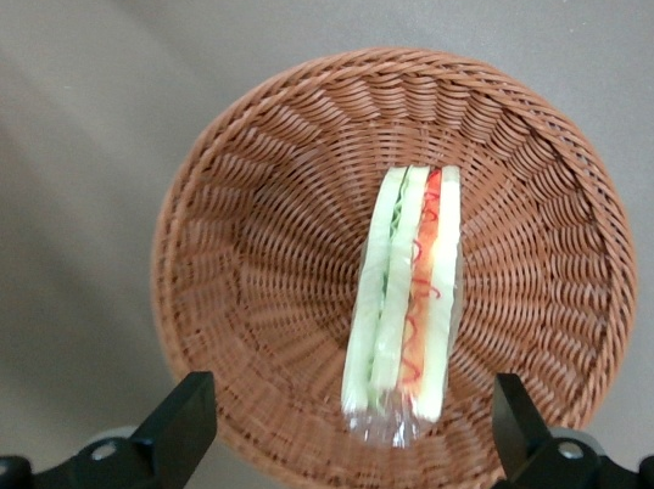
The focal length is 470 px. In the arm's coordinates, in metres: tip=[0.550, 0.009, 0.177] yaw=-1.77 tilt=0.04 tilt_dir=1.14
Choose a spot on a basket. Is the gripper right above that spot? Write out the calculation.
Basket: at (242, 247)
Spot straight below the gripper: (373, 309)
Offset right in the image ≈ -0.096 m
Offset up in the image ≈ 0.014 m
Image right, in the arm's axes = (cos(yaw), sin(yaw)) = (cos(-1.77), sin(-1.77)) = (-0.198, -0.980)
Image up, in the arm's axes = (-sin(yaw), cos(yaw)) = (0.980, -0.198)
Move = offset right × image right + offset up × image up = -0.096 × (-0.198, -0.980) + 0.014 × (0.980, -0.198) = (0.033, 0.091) m
Target = tip + move = (0.550, 0.009) + (0.033, 0.091) = (0.583, 0.100) m
Length of the move = √(0.033² + 0.091²) = 0.097 m
Lined up (within 0.02 m)? 0.097 ≥ 0.02, so no
